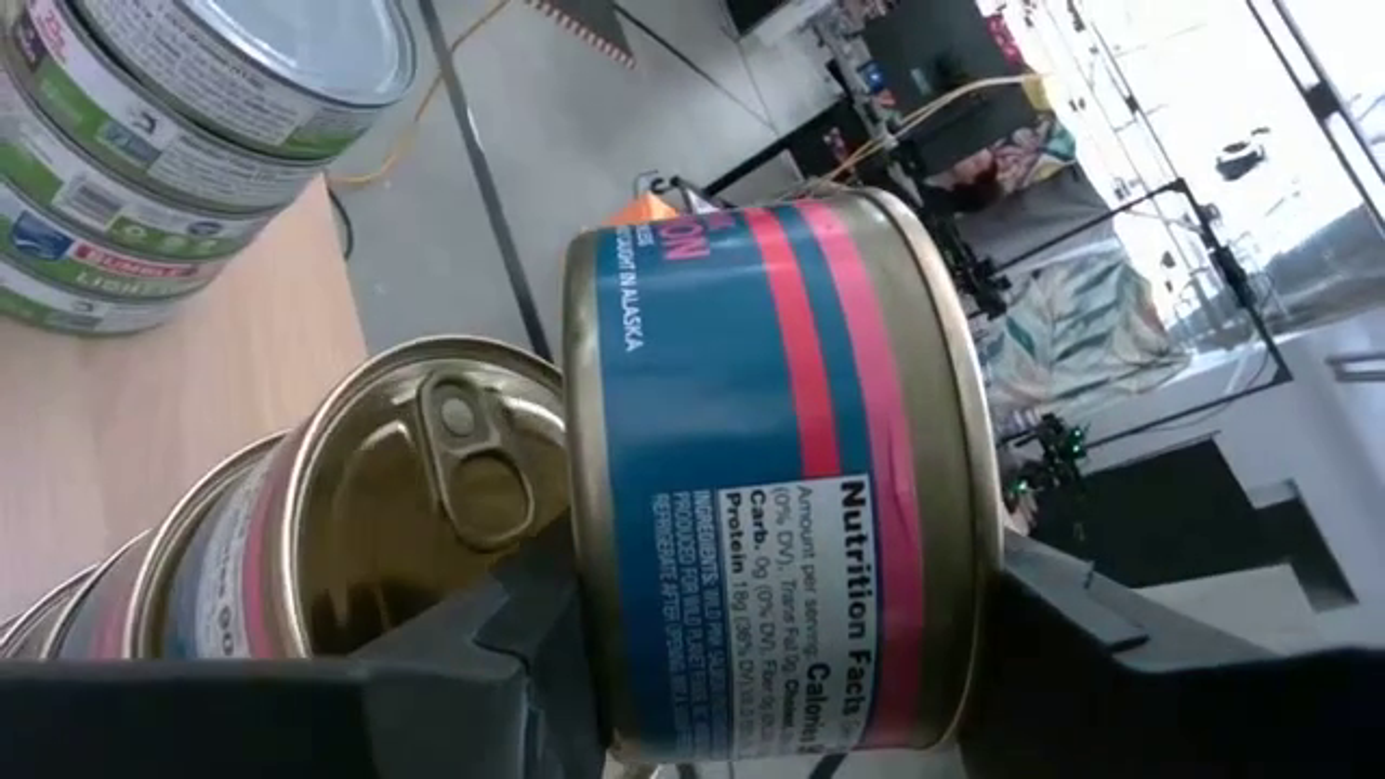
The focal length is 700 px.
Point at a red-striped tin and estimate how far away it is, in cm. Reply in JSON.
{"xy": [784, 464], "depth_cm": 7.6}
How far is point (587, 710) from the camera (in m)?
0.084
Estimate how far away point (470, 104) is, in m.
2.398
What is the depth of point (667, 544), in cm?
7.5
